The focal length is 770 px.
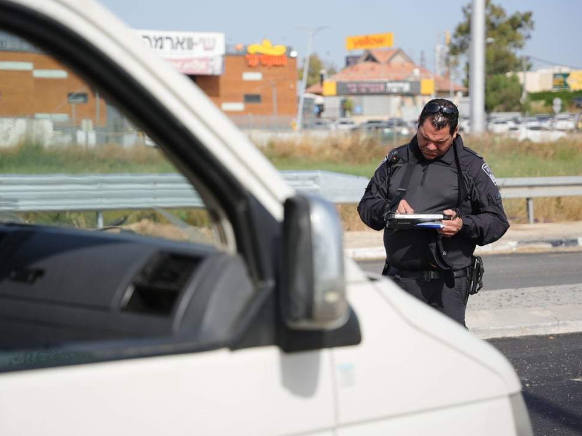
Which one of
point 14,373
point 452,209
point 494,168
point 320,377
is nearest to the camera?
point 14,373

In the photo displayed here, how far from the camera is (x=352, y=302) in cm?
185

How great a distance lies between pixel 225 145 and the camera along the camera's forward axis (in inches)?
67.5

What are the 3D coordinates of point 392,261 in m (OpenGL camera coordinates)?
(0.56, -0.24, -4.27)

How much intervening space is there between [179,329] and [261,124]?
152 ft

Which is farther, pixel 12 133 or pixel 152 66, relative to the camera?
pixel 12 133

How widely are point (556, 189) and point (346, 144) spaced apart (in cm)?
1121

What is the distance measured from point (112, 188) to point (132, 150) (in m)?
0.27

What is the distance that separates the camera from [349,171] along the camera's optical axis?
2117 centimetres

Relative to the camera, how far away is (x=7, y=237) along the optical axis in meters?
2.08

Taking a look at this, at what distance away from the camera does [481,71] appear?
20019 mm

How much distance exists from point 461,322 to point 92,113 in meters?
2.84

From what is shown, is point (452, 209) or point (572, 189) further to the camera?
point (572, 189)

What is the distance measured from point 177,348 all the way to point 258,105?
209 ft

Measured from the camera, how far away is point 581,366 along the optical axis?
590cm

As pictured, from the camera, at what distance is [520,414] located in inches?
82.2

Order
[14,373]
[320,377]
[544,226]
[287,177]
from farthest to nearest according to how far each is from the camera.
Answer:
[544,226], [287,177], [320,377], [14,373]

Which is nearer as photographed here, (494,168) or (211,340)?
(211,340)

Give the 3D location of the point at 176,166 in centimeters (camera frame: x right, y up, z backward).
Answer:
(-27, 12, -180)

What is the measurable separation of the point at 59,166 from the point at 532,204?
14044 millimetres

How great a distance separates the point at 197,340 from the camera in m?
1.61

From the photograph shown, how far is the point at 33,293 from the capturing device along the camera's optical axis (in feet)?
5.99

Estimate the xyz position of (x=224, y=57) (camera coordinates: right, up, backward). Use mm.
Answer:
(-5378, 13020, -62187)
